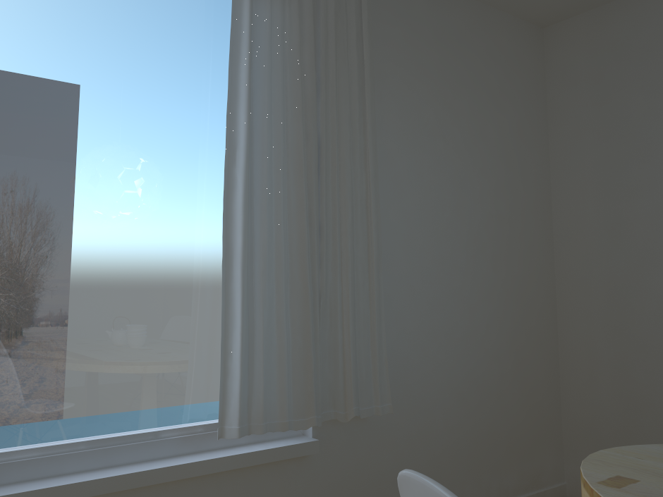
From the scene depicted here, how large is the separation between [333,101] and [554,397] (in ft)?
6.90

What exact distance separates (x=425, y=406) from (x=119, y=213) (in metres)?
1.62

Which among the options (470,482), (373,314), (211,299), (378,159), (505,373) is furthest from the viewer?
(505,373)

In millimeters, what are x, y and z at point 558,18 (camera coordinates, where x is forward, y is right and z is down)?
(3571, 1328, -1342)

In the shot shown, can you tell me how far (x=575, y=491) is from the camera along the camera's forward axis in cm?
348

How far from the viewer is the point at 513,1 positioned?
3.35 metres

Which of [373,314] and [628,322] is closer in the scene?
[373,314]

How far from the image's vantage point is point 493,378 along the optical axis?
322cm

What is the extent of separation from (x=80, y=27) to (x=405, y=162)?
1.51m

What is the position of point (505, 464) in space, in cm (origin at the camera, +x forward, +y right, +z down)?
(324, 88, 109)

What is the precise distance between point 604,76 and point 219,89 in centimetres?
218

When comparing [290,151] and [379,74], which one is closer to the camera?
[290,151]

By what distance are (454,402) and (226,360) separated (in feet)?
4.19

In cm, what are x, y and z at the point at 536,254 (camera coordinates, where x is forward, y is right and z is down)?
(351, 115, 3)

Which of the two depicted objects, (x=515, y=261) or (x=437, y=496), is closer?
(x=437, y=496)

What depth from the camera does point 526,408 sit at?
11.0ft

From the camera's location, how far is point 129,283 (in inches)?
87.6

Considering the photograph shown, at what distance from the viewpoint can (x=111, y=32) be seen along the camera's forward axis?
87.5 inches

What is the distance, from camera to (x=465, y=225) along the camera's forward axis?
317cm

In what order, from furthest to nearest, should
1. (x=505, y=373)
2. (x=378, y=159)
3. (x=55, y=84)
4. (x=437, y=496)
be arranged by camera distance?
(x=505, y=373) > (x=378, y=159) > (x=55, y=84) > (x=437, y=496)

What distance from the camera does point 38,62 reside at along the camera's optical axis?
6.79ft

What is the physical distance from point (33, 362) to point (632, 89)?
3.08 metres

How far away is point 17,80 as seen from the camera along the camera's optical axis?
6.67ft
